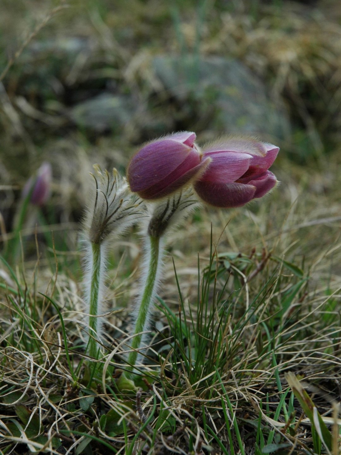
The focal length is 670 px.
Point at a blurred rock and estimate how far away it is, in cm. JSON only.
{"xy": [224, 93], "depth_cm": 75.3}
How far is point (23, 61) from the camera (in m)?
0.754
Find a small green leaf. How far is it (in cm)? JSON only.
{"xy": [289, 266], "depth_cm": 35.8}
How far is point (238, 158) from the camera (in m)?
0.280
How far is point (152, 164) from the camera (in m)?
0.283
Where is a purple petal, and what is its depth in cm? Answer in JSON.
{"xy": [158, 163], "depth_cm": 28.2}
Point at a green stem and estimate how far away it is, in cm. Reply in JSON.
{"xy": [145, 302], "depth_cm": 31.5}
